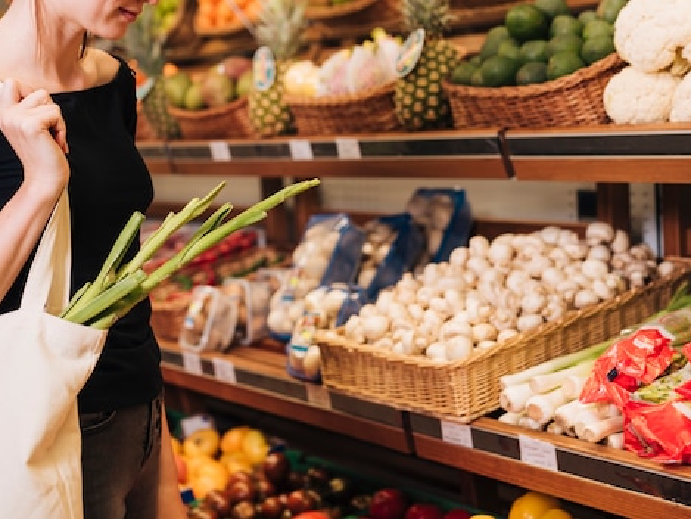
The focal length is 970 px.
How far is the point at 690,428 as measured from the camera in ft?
5.67

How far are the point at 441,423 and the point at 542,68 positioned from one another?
2.83 ft

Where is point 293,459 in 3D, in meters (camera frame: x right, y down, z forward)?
(-0.16, 0.61, 2.97)

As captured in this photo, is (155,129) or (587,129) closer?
(587,129)

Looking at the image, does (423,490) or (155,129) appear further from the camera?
(155,129)

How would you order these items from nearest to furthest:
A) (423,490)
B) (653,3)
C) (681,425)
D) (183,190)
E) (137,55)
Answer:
(681,425) < (653,3) < (423,490) < (137,55) < (183,190)

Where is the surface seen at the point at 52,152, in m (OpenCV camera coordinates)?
(-0.37, -0.13, 1.22)

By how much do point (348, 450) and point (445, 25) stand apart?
4.59 feet

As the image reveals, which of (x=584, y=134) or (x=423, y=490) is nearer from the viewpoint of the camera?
(x=584, y=134)

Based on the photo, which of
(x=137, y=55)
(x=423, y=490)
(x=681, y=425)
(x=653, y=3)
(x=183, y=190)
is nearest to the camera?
(x=681, y=425)

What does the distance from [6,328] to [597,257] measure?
1.64 meters

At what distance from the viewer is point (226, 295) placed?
10.2ft

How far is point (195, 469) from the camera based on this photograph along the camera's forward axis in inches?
120

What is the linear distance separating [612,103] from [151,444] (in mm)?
1208

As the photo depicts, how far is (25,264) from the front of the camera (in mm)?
1387

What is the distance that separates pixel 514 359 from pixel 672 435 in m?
0.52

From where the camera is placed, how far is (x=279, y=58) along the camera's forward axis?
3.10m

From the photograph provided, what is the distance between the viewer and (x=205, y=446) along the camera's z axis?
324cm

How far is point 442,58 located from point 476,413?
98 cm

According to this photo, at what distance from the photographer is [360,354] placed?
2.32 m

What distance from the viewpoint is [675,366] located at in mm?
1928

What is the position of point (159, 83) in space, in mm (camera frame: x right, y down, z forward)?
(-682, -647, 3552)

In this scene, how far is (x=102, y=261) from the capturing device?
1.49 m
